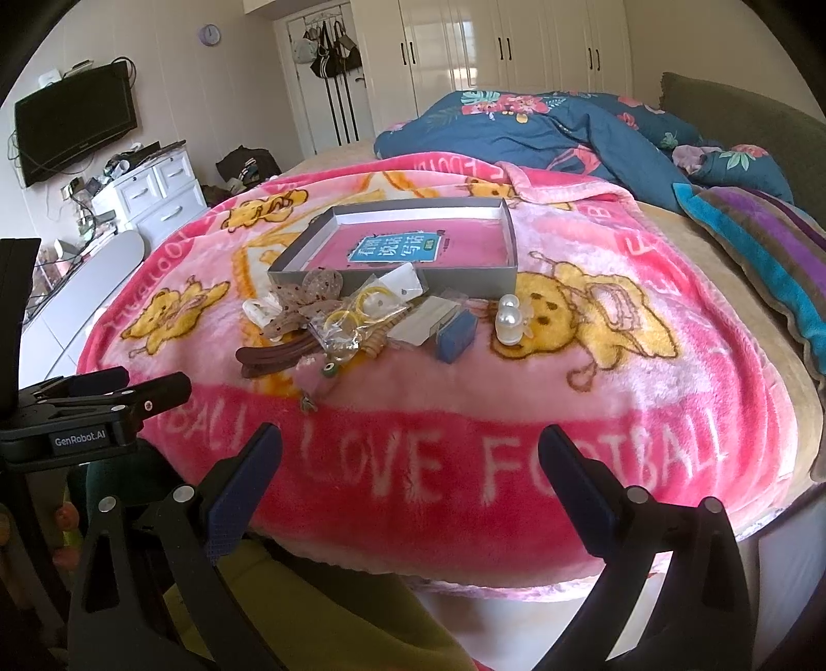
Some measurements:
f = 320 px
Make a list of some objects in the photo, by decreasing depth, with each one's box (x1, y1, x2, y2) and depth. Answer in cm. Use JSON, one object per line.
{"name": "blue floral quilt", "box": [374, 91, 703, 212], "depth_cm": 48.1}
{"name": "gray box", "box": [268, 197, 517, 300], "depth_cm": 32.1}
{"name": "white card", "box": [378, 263, 424, 302], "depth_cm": 31.0}
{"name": "clear plastic bag", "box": [310, 276, 408, 364], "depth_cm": 28.5}
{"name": "blue box", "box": [436, 309, 478, 364], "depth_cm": 26.3}

